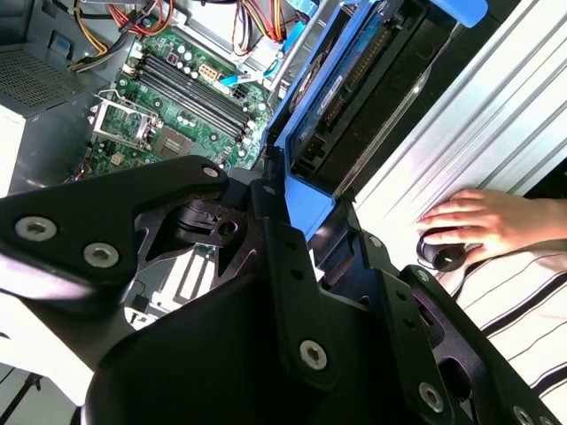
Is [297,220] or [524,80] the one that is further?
[524,80]

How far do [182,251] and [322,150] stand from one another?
0.071 meters

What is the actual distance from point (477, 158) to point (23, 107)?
49.8 cm

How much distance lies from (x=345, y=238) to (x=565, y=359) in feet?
1.668

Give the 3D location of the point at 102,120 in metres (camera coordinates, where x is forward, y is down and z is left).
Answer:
(0.402, -0.104, 0.208)

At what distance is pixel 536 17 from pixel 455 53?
0.230 meters

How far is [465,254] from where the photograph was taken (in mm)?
468

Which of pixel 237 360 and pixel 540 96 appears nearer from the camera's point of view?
pixel 237 360

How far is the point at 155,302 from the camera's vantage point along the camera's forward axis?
0.404m

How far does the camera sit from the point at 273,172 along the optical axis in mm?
132

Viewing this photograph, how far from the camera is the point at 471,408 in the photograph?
0.088 metres

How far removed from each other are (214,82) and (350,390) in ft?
1.245

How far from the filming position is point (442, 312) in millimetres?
106

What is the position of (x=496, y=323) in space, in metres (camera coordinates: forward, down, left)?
(0.504, 0.164, -0.312)

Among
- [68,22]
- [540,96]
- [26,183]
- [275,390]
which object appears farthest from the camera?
[540,96]

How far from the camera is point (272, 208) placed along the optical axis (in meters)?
0.108

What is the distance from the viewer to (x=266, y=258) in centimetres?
8.4

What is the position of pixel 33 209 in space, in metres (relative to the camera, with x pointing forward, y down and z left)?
(0.067, 0.000, 0.048)

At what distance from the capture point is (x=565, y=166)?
18.26 inches

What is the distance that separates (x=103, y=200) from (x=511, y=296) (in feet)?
1.888

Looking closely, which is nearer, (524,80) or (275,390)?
(275,390)

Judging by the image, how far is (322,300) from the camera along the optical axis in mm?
87

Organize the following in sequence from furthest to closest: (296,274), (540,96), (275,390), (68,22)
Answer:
1. (540,96)
2. (68,22)
3. (296,274)
4. (275,390)
